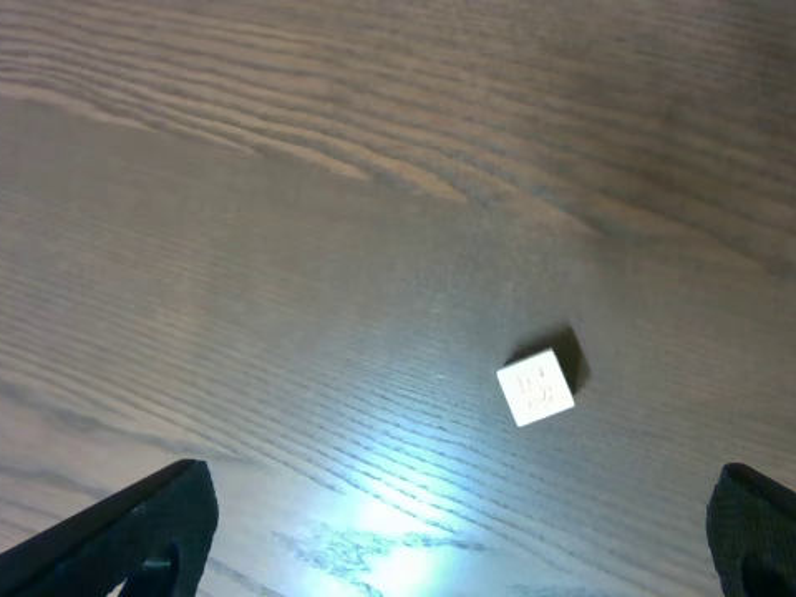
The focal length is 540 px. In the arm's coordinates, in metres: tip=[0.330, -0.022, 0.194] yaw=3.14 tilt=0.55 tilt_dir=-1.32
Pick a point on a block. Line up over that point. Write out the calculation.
Block: at (536, 388)
Where the gripper would land: (509, 392)
Error right in the image ≈ 0.013 m
Error up in the image ≈ 0.003 m
Image right, in the arm's axes = (cos(yaw), sin(yaw)) = (cos(3.14), sin(3.14)) = (-1.000, 0.002)
Image up, in the arm's axes = (-sin(yaw), cos(yaw)) = (-0.002, -1.000)
Move = error right * image right + error up * image up = 0.013 * (-1.000, 0.002) + 0.003 * (-0.002, -1.000) = (-0.013, -0.003) m
New position = tip + move = (0.330, -0.022) + (-0.013, -0.003) = (0.317, -0.025) m
Distance to move = sqrt((-0.013)^2 + (-0.003)^2) = 0.013 m
Lined up already (within 0.02 m)? 0.013 < 0.02, so yes
